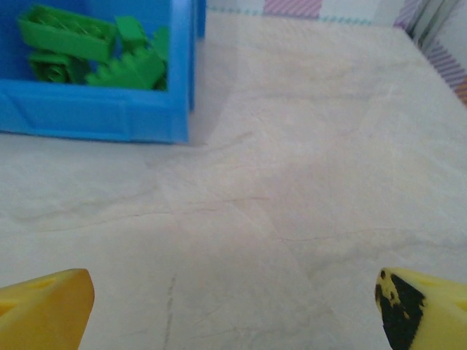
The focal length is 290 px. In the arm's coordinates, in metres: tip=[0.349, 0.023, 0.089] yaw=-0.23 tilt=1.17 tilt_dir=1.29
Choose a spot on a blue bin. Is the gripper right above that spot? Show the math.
Blue bin: pixel (34, 107)
Spot straight below the gripper: (219, 336)
Error right in the image: about -0.124 m
Error up in the image: about 0.119 m
Image right, in the arm's axes = (cos(yaw), sin(yaw)) = (cos(-0.23), sin(-0.23)) = (0.974, -0.228)
Image up, in the arm's axes = (-sin(yaw), cos(yaw)) = (0.228, 0.974)
Move = error right * image right + error up * image up = -0.124 * (0.974, -0.228) + 0.119 * (0.228, 0.974) = (-0.094, 0.144) m
New position = tip + move = (0.349, 0.023) + (-0.094, 0.144) = (0.255, 0.167) m
Distance to move = sqrt((-0.094)^2 + 0.144^2) = 0.172 m
Lined up (within 0.02 m)? 0.172 >= 0.02, so no
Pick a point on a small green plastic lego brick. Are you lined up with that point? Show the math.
Small green plastic lego brick: pixel (57, 30)
Spot straight below the gripper: (219, 336)
Error right in the image: about -0.131 m
Error up in the image: about 0.193 m
Image right, in the arm's axes = (cos(yaw), sin(yaw)) = (cos(-0.23), sin(-0.23)) = (0.974, -0.228)
Image up, in the arm's axes = (-sin(yaw), cos(yaw)) = (0.228, 0.974)
Move = error right * image right + error up * image up = -0.131 * (0.974, -0.228) + 0.193 * (0.228, 0.974) = (-0.084, 0.218) m
New position = tip + move = (0.349, 0.023) + (-0.084, 0.218) = (0.265, 0.241) m
Distance to move = sqrt((-0.084)^2 + 0.218^2) = 0.234 m
Lined up (within 0.02 m)? 0.234 >= 0.02, so no
